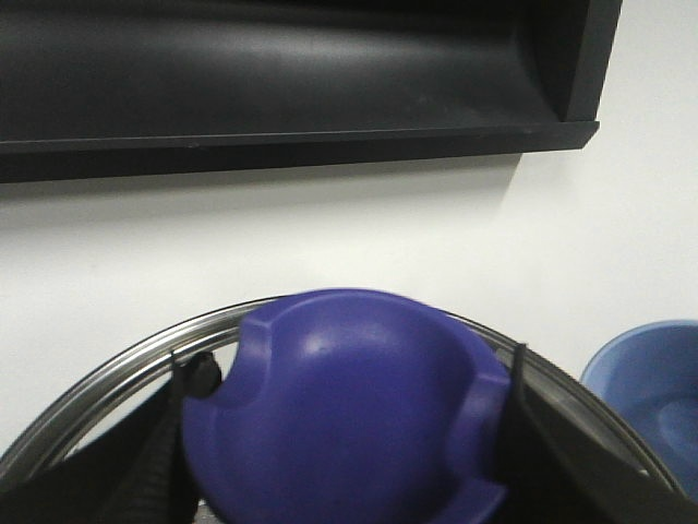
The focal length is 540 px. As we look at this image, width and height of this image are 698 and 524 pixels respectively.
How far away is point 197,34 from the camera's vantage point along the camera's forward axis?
331mm

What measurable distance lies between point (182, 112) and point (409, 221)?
22.5 centimetres

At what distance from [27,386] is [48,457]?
27.4 centimetres

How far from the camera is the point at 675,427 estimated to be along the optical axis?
0.899 ft

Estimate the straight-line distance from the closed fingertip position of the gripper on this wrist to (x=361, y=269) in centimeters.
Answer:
34.9

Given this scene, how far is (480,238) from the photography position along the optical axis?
1.690ft

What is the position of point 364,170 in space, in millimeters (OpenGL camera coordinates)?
(12, 57, -440)

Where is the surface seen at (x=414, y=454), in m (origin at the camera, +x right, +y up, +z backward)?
(0.012, -0.039, -0.098)

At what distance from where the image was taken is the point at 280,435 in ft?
0.318

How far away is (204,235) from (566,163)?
0.357 meters

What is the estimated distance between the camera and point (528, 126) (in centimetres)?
41.4

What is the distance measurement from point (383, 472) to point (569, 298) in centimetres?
55.3

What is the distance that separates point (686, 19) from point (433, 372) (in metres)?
0.587

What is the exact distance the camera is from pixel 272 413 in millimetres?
99

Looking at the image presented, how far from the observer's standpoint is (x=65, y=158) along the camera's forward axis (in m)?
0.284

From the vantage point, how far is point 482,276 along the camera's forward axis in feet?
1.740

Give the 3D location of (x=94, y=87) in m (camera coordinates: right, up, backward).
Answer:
(-0.142, 0.085, -0.302)

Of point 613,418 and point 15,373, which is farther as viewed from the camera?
point 15,373

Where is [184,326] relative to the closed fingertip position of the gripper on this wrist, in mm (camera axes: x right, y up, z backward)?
(-53, 5, -58)

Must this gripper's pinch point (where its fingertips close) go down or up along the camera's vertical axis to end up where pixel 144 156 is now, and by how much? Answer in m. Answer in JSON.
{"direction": "up", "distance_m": 0.079}

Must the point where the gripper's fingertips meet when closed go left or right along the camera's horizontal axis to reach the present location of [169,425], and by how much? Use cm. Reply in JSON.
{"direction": "left", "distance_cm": 2.8}

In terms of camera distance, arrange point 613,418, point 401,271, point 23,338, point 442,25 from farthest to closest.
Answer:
point 401,271 → point 442,25 → point 23,338 → point 613,418

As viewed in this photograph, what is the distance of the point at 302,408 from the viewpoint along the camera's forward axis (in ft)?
0.336

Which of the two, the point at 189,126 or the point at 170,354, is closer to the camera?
the point at 170,354

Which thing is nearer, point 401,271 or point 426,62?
point 426,62

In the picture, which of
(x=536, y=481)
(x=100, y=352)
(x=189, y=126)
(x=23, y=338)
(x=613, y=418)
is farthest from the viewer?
(x=100, y=352)
